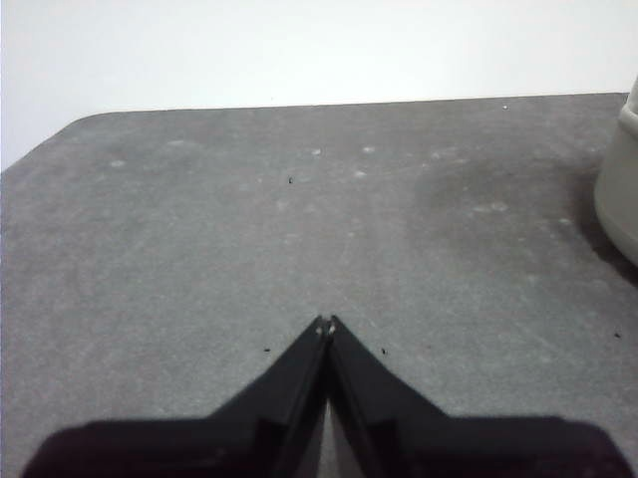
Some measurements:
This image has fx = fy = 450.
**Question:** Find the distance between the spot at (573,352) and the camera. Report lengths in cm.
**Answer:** About 27.2 cm.

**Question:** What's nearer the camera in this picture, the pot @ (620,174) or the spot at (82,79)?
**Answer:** The pot @ (620,174).

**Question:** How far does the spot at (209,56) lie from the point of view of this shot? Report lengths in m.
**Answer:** About 0.683 m.

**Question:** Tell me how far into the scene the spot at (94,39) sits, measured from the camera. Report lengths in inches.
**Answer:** About 26.2 in.

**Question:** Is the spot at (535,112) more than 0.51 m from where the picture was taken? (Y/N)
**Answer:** Y.

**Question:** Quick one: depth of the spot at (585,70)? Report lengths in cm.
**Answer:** About 71.2 cm.

